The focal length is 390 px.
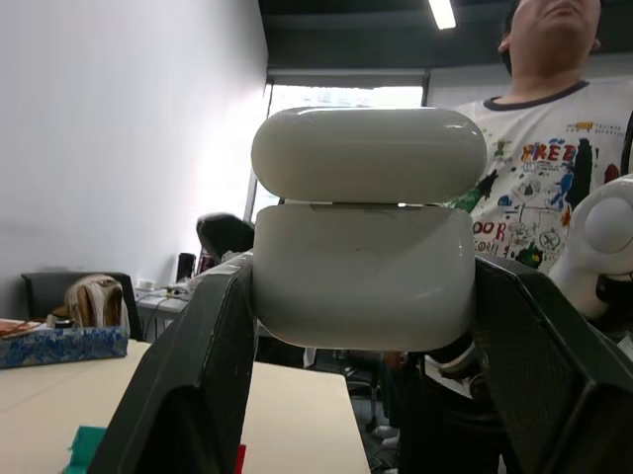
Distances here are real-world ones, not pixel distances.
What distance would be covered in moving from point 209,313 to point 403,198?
0.048 m

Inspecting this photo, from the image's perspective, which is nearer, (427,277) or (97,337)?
(427,277)

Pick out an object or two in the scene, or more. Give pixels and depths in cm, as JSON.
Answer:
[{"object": "person", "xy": [554, 149], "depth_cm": 66.9}]

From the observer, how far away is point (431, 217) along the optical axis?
3.51 inches

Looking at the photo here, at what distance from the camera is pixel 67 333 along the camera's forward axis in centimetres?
70.5

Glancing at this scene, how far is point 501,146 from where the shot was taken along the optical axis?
0.728 meters

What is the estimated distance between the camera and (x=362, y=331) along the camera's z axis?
3.43 inches

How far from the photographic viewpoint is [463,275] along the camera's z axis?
0.085 meters

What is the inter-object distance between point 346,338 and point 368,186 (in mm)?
35

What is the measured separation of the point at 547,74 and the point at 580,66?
0.060 meters

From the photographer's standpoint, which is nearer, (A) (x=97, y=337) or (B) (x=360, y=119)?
(B) (x=360, y=119)

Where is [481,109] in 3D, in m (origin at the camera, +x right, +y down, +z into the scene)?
(0.360, -0.278, 0.823)

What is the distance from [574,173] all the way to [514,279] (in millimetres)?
703

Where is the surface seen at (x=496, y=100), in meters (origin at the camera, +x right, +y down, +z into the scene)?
(0.389, -0.296, 0.817)

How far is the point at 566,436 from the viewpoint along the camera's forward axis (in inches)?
2.43

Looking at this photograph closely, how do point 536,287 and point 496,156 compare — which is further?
point 496,156

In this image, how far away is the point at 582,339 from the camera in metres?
0.061

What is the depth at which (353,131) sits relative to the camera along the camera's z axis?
0.267 feet
